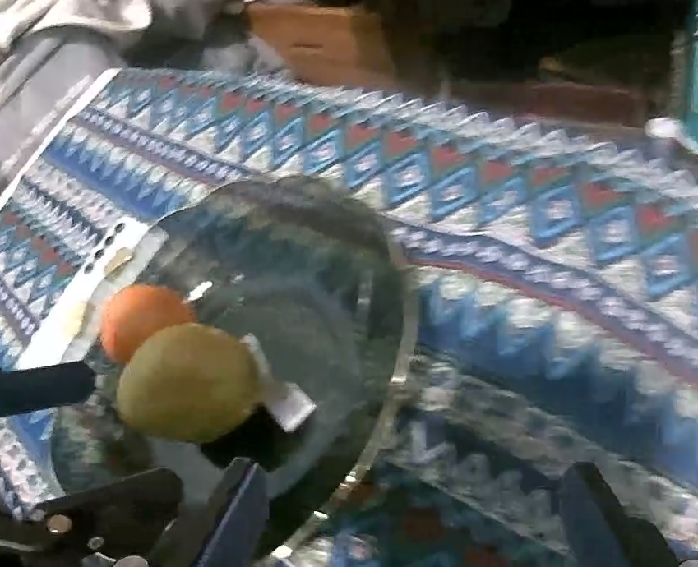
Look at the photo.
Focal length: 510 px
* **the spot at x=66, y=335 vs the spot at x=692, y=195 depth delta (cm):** 12.5
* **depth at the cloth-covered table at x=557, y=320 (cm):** 24.0
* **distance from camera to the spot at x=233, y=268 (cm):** 34.2
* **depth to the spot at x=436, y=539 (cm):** 20.4
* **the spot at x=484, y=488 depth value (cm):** 21.0
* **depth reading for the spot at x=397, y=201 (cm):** 33.1
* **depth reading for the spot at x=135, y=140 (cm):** 47.0
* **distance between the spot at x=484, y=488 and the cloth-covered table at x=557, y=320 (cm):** 9.2
